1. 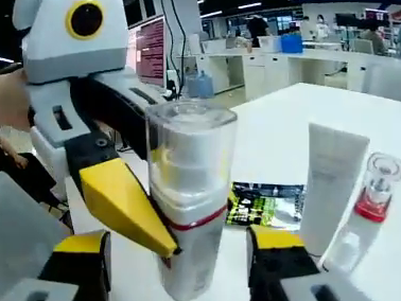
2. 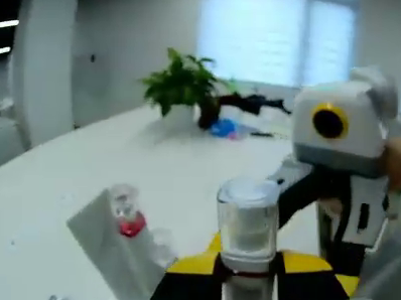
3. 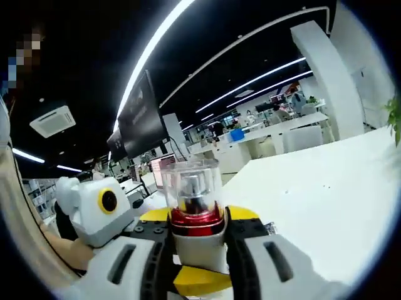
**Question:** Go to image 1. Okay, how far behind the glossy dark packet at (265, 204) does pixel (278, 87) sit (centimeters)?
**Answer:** Around 234 centimeters

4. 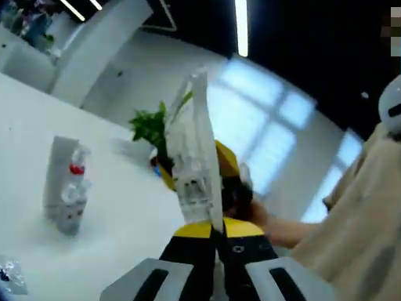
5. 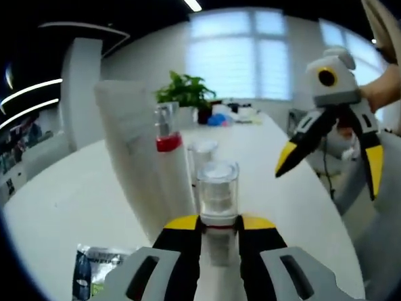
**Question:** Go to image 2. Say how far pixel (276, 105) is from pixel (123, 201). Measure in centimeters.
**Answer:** Around 132 centimeters

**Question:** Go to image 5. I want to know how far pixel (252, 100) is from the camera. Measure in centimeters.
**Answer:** Around 200 centimeters

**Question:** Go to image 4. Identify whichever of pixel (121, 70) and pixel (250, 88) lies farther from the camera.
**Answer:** Pixel (121, 70)

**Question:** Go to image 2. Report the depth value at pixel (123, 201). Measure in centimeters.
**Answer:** Around 23 centimeters

